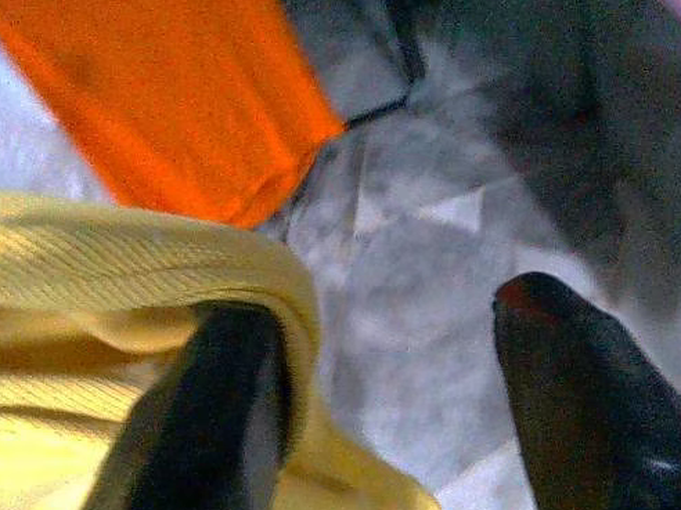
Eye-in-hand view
1. What distance is the surface at column 274, row 360 from the camera at in cm? Number only.
7.7
2. If I'm looking through this camera, how far away is the surface at column 47, row 58 in cm? Number only.
61.1
3. the depth at the surface at column 262, row 361 in cm? Number only.
7.1
